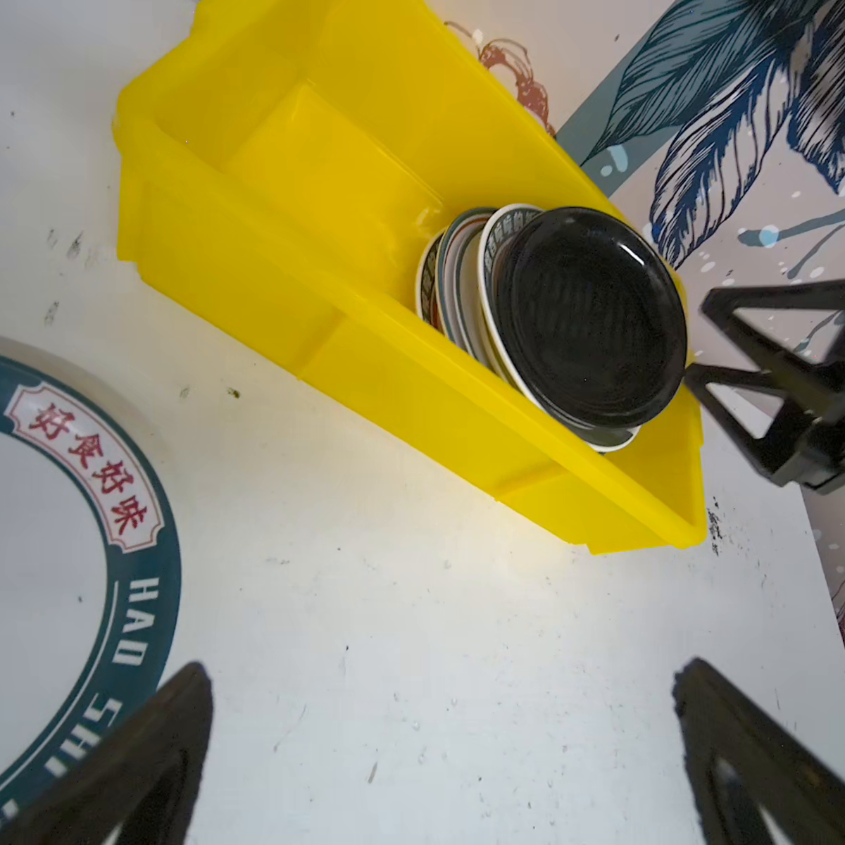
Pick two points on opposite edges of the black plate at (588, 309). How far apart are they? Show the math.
Real size: about 15.3 cm
Opposite edges: (540, 216), (643, 423)
Apparent size = sqrt((643 - 540)^2 + (423 - 216)^2) = 231 px
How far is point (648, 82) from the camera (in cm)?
38.3
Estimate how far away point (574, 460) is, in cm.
25.6
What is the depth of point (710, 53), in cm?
36.3
